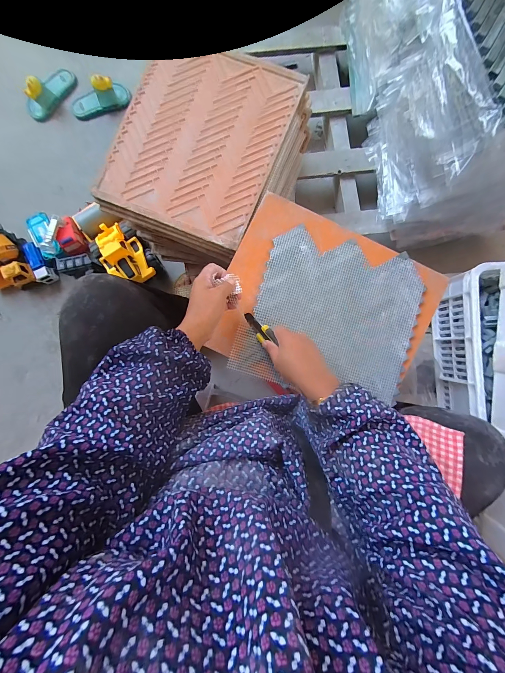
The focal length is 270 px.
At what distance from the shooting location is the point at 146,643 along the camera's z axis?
5.74 inches

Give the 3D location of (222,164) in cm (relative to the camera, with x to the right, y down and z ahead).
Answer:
(-5.4, -30.9, 49.3)

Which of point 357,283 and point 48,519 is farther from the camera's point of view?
point 357,283

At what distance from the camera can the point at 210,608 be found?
17.8 cm

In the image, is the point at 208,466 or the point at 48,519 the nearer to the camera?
the point at 48,519

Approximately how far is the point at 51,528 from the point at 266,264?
413 mm

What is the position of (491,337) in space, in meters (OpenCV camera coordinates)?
(0.476, 0.003, 0.547)

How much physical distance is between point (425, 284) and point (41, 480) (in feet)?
1.83

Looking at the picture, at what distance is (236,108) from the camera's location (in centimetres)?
49.1

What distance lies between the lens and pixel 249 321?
462 mm

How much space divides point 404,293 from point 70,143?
90.9cm

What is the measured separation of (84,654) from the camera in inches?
5.03

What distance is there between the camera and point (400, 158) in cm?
57.2

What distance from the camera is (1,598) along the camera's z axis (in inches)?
5.86

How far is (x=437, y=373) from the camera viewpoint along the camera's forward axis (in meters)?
0.65

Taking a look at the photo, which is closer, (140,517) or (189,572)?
(189,572)

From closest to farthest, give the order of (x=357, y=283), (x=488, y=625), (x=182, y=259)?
(x=488, y=625) → (x=357, y=283) → (x=182, y=259)

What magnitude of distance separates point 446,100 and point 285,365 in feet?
1.65

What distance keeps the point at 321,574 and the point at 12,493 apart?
253 millimetres

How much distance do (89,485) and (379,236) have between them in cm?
74.1

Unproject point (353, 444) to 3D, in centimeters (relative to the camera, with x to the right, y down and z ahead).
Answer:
(11.1, 11.9, 30.2)

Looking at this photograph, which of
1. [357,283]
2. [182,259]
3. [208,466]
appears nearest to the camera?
[208,466]

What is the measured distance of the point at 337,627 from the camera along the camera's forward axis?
17.6cm
